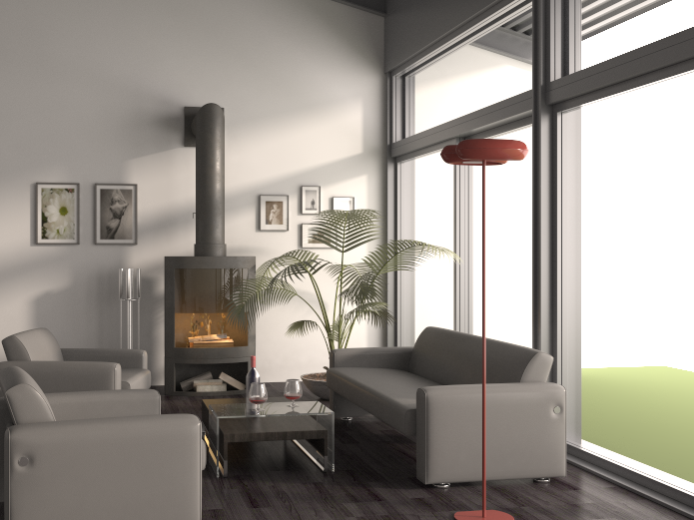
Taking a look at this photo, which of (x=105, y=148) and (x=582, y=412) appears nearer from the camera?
(x=582, y=412)

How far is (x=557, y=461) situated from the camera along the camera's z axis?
4.96 meters

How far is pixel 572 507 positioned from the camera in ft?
14.8

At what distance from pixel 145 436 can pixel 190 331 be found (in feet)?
13.6

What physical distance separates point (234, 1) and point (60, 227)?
2748 mm

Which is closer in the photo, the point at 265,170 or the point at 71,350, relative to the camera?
the point at 71,350

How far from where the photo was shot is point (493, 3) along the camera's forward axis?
6.48 m

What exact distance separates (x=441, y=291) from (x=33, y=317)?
4025 mm

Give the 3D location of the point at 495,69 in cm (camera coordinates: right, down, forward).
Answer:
(153, -197, 925)

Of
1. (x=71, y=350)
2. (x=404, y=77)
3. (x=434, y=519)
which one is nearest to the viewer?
(x=434, y=519)

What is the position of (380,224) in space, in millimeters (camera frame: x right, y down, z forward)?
(337, -362, 8939)

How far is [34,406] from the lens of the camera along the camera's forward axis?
3727 millimetres

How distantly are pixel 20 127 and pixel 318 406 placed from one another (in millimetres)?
4478

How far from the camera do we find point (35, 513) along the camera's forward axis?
141 inches

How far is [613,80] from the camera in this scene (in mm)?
5033

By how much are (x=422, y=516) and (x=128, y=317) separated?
432 centimetres

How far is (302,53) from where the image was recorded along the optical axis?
343 inches

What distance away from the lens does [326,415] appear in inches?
207

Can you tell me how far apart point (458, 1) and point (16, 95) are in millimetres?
4086

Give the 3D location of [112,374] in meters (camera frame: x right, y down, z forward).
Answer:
(-1.53, 0.75, 5.70)

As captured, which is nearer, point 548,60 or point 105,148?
point 548,60

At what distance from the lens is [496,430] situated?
486 centimetres

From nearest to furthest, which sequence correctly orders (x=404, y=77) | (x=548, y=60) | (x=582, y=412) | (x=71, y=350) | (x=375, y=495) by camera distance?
(x=375, y=495)
(x=548, y=60)
(x=71, y=350)
(x=582, y=412)
(x=404, y=77)
